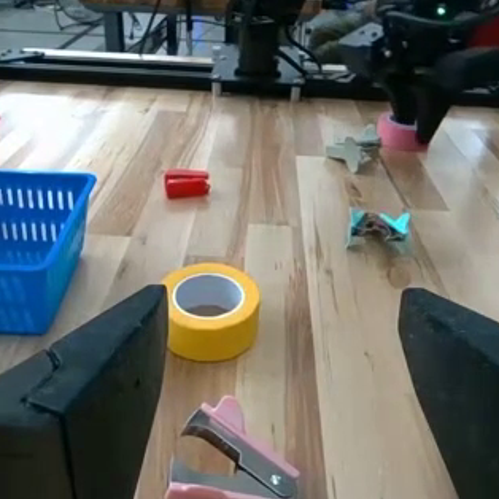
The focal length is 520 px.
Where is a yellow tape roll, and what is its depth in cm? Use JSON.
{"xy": [213, 294], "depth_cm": 32.0}
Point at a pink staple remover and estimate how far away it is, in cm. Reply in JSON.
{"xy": [259, 488], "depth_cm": 22.0}
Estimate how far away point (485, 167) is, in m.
0.55
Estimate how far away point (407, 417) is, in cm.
26.9
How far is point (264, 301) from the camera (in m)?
0.34
